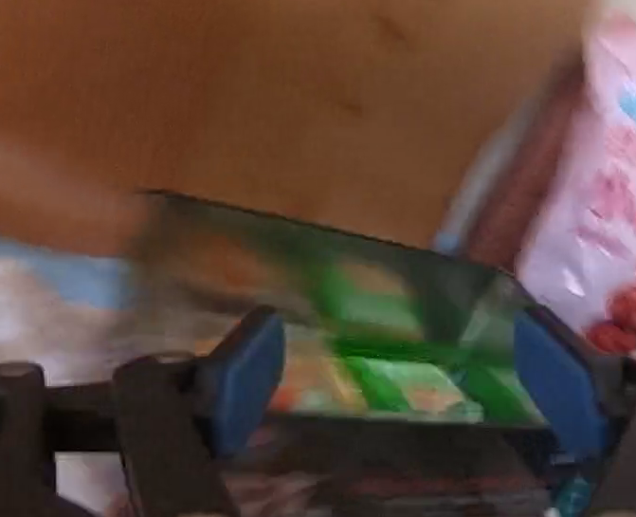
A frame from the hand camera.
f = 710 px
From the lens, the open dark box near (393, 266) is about 0.353 metres away.
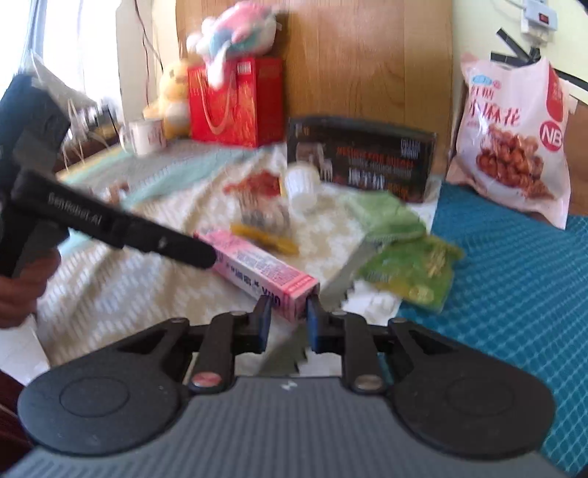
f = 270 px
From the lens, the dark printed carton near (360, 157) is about 0.329 metres away.
